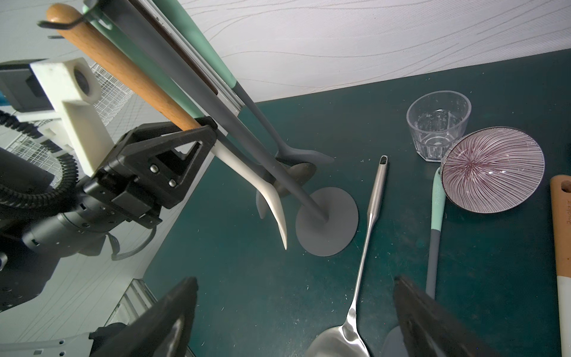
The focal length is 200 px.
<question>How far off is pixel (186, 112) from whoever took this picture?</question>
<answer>20.2 centimetres</answer>
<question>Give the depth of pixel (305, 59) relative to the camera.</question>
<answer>61.9 centimetres</answer>
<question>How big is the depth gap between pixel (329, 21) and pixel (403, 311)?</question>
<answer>41.7 centimetres</answer>
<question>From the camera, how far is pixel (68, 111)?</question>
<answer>18.2 centimetres</answer>
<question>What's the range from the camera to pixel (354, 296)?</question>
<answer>32.2 centimetres</answer>
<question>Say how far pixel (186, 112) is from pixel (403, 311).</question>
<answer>22.4 centimetres</answer>
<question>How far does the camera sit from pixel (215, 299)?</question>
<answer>46.4 centimetres</answer>
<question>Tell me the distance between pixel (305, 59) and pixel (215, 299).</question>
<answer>65.7 centimetres</answer>
